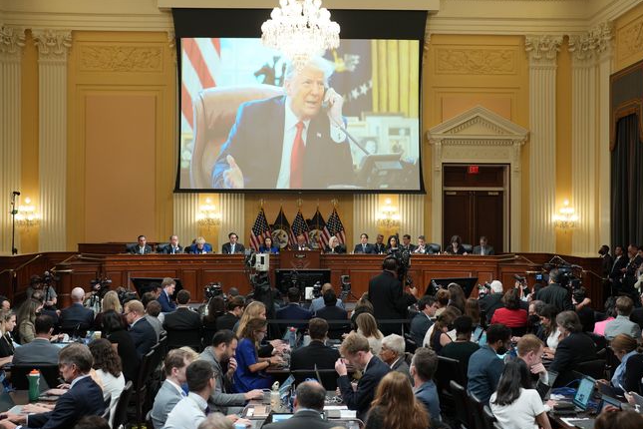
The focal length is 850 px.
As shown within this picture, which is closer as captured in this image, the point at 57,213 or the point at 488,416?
the point at 488,416

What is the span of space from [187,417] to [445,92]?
17.6 meters

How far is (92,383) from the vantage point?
597 centimetres

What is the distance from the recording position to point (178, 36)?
21472 millimetres

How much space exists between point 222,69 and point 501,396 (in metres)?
16.5

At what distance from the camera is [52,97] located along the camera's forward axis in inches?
849

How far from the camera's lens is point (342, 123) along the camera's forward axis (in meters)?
21.5

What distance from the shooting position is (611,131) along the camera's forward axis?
20127 millimetres

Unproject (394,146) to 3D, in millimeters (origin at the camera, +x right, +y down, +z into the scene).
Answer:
(1848, -1734, 21507)

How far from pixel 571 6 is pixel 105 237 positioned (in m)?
13.4

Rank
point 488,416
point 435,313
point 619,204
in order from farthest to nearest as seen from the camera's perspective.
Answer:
point 619,204, point 435,313, point 488,416

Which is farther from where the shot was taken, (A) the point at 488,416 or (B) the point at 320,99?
(B) the point at 320,99

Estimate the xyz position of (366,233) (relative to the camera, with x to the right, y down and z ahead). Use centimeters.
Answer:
(114, 49, 2155)

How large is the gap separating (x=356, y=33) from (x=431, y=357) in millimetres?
16275

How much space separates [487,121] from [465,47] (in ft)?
6.72

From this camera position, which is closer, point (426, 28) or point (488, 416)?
point (488, 416)

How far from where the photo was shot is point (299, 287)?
15.8 metres

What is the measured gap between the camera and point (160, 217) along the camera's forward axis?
21871 mm

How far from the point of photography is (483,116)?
2168 centimetres

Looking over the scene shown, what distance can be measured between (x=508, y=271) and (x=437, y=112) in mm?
5494

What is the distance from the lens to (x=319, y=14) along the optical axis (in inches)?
667

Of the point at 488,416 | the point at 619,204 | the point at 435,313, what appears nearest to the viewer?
the point at 488,416

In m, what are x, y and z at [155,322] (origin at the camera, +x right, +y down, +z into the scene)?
(-2.07, 1.34, 10.57)
